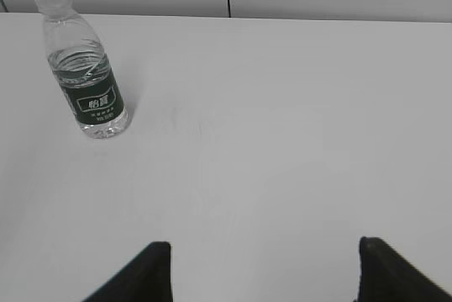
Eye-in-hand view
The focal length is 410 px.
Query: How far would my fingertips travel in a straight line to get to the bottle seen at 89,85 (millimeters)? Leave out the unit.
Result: 388
